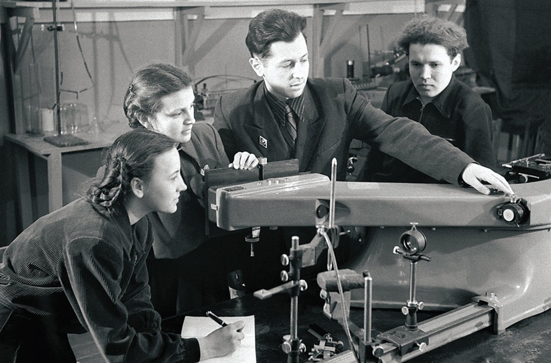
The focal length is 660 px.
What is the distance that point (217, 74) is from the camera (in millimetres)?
3539

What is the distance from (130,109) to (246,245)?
2.09ft

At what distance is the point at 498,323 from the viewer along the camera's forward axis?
1.71 metres

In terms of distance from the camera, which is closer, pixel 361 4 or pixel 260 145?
pixel 260 145

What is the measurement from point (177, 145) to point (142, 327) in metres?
0.46

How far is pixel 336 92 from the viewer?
7.70ft

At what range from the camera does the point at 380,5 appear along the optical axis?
315 centimetres

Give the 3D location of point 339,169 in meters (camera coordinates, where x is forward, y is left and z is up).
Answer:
(2.38, -0.23, 0.04)

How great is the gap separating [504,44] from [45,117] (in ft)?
7.49

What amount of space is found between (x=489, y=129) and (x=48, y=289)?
1.85 m

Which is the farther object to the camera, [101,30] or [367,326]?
[101,30]

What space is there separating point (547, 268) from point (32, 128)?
8.38 feet

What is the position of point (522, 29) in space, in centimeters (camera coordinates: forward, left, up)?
(318, -118, 73)

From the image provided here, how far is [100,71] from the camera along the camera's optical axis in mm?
3576

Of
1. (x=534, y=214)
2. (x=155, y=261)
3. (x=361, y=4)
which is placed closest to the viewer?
(x=534, y=214)

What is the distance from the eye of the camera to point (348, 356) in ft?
4.91

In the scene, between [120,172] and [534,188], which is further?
[534,188]

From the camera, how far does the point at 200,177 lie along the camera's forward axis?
207 cm

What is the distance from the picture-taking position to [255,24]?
2.24 m

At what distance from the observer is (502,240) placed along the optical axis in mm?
1790

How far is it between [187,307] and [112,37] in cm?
192

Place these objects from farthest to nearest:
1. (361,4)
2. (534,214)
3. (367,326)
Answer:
(361,4), (534,214), (367,326)

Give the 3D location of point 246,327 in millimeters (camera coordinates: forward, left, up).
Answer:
(1709, 76, -377)
